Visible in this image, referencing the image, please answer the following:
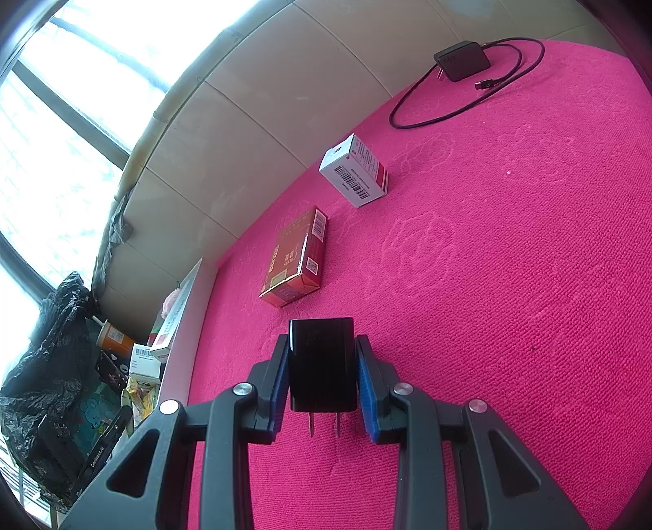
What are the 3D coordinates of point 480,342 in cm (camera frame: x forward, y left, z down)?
(8.8, -6.6, 2.7)

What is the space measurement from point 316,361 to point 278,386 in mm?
27

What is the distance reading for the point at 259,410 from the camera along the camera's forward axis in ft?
0.230

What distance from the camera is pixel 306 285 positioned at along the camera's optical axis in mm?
191

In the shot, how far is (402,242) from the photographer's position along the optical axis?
15.5 cm

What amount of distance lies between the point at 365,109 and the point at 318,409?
1.388ft

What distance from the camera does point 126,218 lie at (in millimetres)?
418

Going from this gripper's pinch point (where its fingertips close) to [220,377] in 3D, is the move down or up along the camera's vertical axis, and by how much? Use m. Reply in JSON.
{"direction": "down", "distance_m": 0.068}

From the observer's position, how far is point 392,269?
5.88 inches

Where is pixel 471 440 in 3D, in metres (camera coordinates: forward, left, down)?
(0.050, -0.042, 0.046)

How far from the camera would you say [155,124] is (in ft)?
1.096

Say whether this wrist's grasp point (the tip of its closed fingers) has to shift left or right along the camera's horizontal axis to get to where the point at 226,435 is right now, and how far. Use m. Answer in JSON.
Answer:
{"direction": "left", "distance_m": 0.027}

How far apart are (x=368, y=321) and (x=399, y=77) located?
0.407 m

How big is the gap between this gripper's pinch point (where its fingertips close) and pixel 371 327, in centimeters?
2.8

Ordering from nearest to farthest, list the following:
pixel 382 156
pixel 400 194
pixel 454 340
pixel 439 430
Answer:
pixel 439 430, pixel 454 340, pixel 400 194, pixel 382 156

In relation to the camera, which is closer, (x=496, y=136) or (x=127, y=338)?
(x=496, y=136)

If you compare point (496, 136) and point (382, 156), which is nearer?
point (496, 136)

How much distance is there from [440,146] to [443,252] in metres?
0.113

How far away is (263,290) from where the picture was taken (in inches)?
8.12

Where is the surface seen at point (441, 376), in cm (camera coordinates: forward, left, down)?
(9.3, -5.1, 4.2)

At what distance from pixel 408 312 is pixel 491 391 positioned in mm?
61

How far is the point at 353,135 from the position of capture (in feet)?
0.598

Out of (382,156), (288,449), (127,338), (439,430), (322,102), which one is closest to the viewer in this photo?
(439,430)

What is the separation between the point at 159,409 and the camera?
6.0 centimetres

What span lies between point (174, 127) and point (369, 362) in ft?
1.536

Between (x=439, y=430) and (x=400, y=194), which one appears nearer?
(x=439, y=430)

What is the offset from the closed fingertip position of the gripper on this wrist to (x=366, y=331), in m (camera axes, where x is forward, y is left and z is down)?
(0.008, -0.024, -0.006)
